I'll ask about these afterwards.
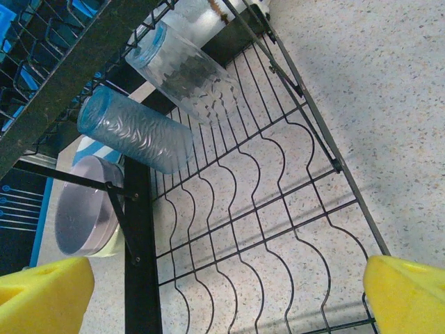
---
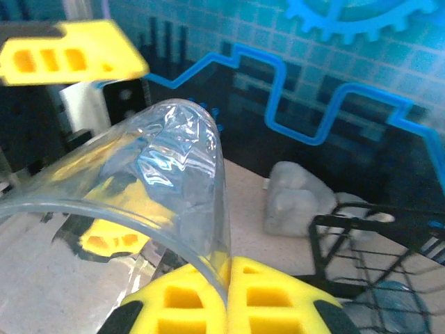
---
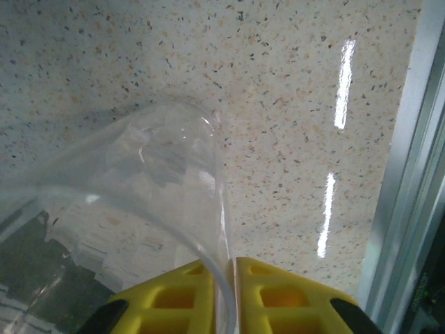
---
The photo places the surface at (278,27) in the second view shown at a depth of 19 in.
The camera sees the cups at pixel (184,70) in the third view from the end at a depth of 13 in.
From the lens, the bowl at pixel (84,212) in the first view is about 19 in away.
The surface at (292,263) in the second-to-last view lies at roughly 21 in from the camera.
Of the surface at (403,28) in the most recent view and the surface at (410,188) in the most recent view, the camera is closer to the surface at (403,28) in the most recent view.
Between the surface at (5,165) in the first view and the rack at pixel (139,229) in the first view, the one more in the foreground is the surface at (5,165) in the first view.
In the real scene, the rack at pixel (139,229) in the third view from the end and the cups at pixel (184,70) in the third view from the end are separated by 9 in, point to point.
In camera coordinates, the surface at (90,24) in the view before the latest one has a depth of 5 in.
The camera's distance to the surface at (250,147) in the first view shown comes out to 14 in.
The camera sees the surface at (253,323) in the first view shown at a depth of 12 in.
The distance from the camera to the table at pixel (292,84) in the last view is 7 in.
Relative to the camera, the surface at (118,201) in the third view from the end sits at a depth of 15 in.
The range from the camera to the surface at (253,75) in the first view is 16 in.
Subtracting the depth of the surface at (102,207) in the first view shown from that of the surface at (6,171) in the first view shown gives -6 in.
